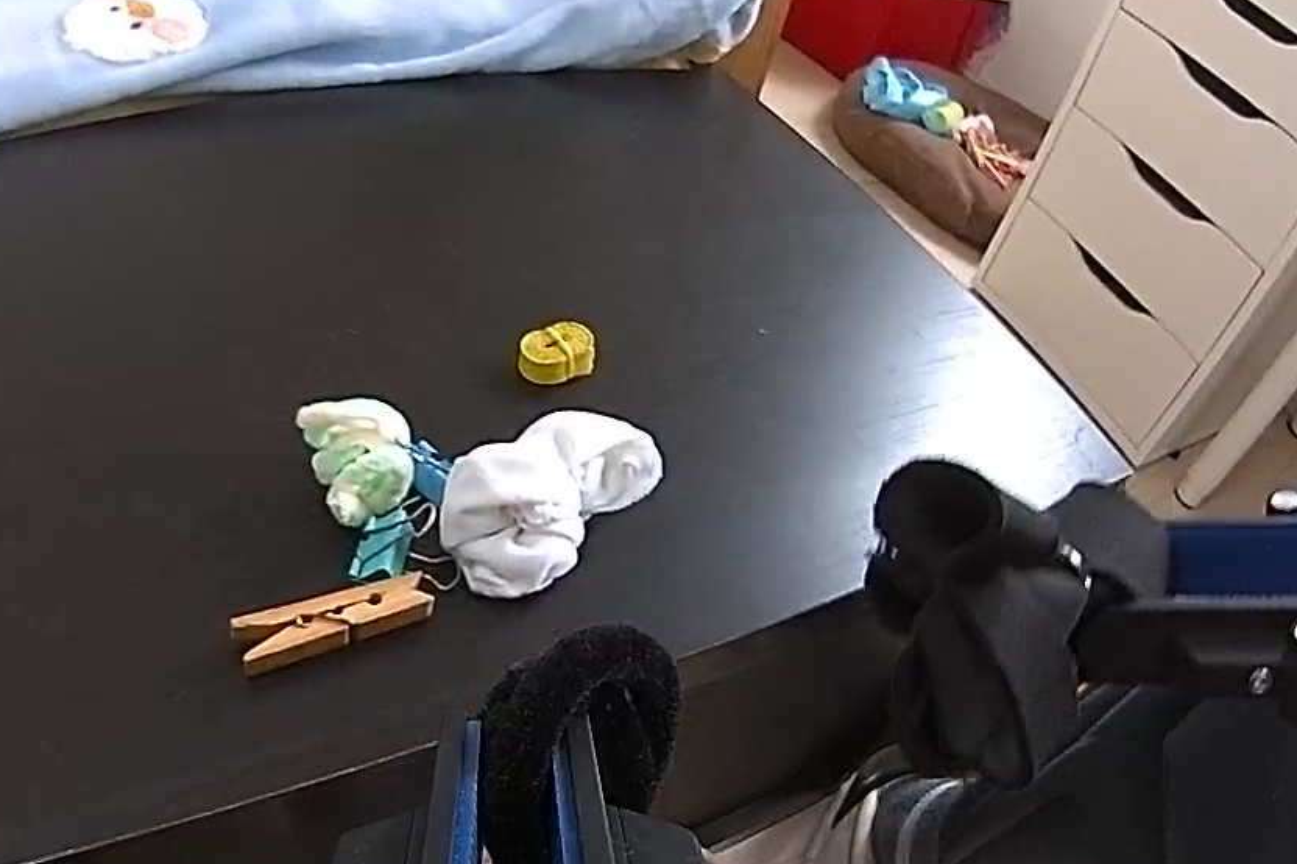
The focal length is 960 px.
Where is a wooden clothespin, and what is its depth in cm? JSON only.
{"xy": [335, 623], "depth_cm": 27.5}
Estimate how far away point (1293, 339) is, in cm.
83.3
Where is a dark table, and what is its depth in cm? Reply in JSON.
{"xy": [130, 331], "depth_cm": 35.7}
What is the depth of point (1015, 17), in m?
1.489
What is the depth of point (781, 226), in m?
0.481
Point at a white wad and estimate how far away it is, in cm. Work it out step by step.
Pixel: (543, 495)
Edges: (447, 550), (657, 444)
Apparent size = sqrt((657 - 447)^2 + (550 - 444)^2) = 235 px
Actual size: about 7.7 cm
Distance from the camera = focal length * actual size / apparent size = 960 * 7.7 / 235 = 31.5 cm
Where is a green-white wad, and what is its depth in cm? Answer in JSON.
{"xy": [356, 456], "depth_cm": 30.2}
